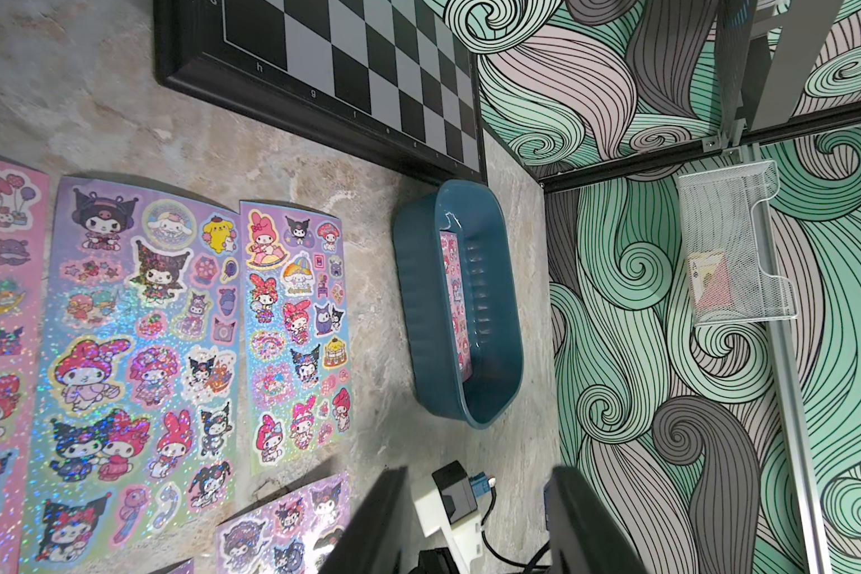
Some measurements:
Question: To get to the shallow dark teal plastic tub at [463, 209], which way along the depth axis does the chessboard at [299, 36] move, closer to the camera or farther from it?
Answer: Farther

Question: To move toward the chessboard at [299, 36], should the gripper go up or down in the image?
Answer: Up

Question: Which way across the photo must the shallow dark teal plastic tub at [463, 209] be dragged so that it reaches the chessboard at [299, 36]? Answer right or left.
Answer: Left

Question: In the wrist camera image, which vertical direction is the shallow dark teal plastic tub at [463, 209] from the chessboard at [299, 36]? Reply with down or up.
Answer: Down

